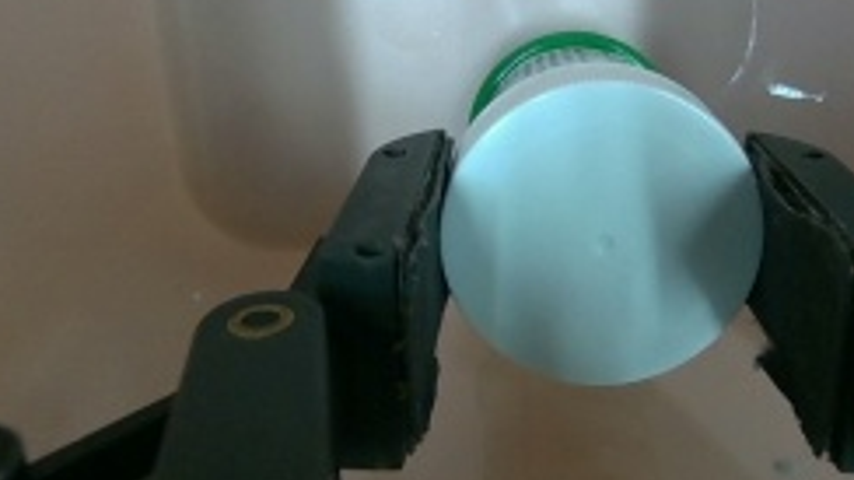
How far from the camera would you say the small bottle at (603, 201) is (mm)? 87 millimetres.
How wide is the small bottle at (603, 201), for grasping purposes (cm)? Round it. 4 centimetres.
